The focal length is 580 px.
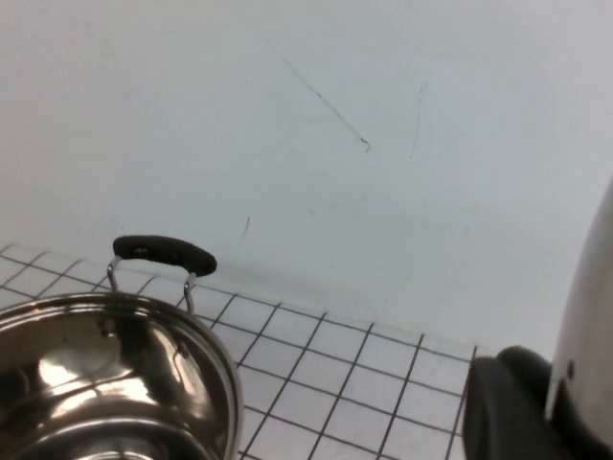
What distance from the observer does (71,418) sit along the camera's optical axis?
15.84 inches

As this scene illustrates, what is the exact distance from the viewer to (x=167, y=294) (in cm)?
58.8

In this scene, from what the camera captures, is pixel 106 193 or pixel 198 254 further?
pixel 106 193

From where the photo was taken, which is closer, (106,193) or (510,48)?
(510,48)

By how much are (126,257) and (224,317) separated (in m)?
0.187

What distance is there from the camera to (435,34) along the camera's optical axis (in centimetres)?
35.0

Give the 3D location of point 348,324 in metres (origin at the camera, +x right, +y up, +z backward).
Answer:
(0.041, -0.077, -0.545)

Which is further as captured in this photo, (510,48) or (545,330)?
(545,330)

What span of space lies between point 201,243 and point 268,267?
0.222ft

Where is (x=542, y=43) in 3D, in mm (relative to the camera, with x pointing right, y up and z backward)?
(133, 112, -329)

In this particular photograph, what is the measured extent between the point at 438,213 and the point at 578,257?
96 millimetres

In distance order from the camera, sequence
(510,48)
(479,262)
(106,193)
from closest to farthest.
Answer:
(510,48), (479,262), (106,193)

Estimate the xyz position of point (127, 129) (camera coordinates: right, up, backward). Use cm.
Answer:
(-14.8, 9.4, -48.9)

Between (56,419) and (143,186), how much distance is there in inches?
8.35

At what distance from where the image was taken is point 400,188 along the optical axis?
42.0 centimetres

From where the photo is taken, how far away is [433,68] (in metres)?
0.361

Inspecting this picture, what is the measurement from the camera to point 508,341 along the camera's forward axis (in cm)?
46.5

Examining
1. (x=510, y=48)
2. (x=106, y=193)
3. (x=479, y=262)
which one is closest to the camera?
(x=510, y=48)

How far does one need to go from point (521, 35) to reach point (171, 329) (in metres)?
0.273

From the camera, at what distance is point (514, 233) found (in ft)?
1.322

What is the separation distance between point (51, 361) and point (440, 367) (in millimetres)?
312

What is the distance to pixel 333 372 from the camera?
51.3 cm

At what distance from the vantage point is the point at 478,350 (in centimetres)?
48.8
